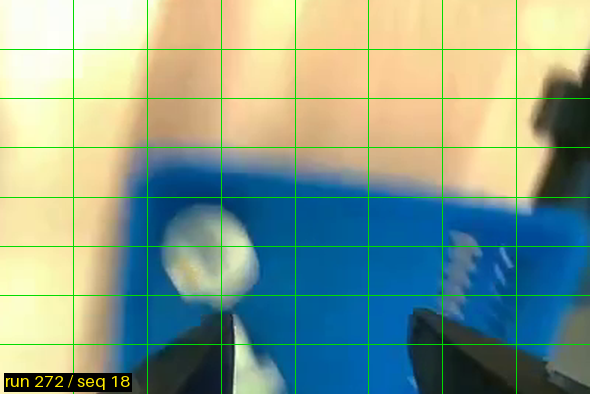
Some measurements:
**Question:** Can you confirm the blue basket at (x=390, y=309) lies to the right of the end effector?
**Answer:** Yes.

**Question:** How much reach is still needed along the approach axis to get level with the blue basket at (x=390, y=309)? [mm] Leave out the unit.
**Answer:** 96

